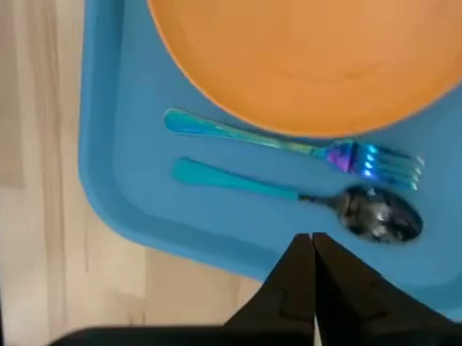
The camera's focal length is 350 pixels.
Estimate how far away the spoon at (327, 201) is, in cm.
27.9
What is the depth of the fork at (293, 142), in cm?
27.5
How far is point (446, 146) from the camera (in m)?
0.244
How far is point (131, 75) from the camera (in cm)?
29.1
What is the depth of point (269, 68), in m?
0.257
